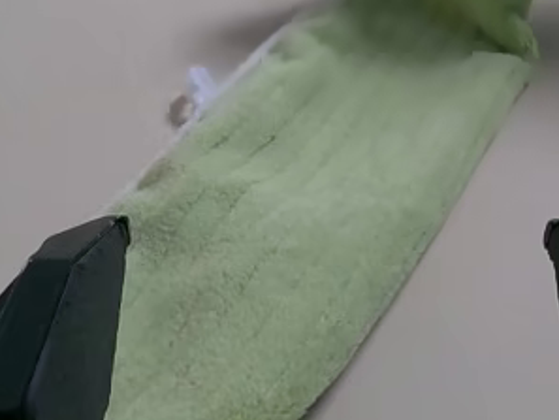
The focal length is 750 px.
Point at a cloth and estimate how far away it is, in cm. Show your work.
Location: (294, 204)
Edges: (153, 165), (400, 286)
Apparent size = √((400 - 153)² + (286 - 165)²) = 275 px
Actual size ≈ 10.6 cm
Depth = focal length · actual size / apparent size = 750 · 10.6 / 275 = 28.9 cm
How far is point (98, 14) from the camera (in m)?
0.389
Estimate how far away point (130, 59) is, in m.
0.359
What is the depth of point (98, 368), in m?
0.109
